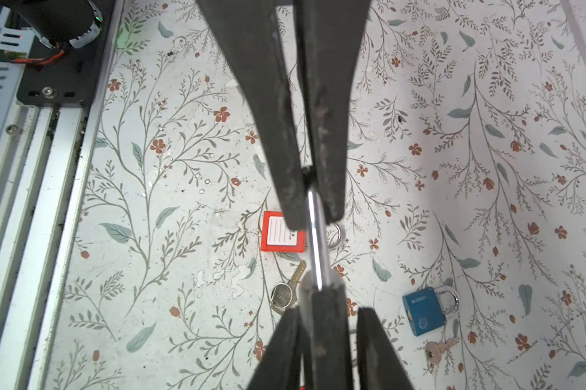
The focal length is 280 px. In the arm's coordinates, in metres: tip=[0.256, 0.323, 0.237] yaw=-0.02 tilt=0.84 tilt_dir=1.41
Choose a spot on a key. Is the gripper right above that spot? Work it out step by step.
Key: pixel (318, 250)
Spot straight below the gripper: (327, 323)
Error right in the image ~ -0.007 m
Error up in the image ~ 0.020 m
Image right, in the arm's axes = (cos(yaw), sin(yaw)) = (cos(-0.02), sin(-0.02)) = (1.000, -0.020)
Image up, in the arm's axes = (-sin(yaw), cos(yaw)) = (0.020, 1.000)
Move = error right * image right + error up * image up = -0.007 * (1.000, -0.020) + 0.020 * (0.020, 1.000) = (-0.007, 0.020) m
New position = tip + move = (0.256, 0.323) + (-0.007, 0.020) = (0.249, 0.343) m
Length of the move = sqrt((-0.007)**2 + 0.020**2) = 0.021 m
Lined up (within 0.02 m)? 0.021 >= 0.02, so no
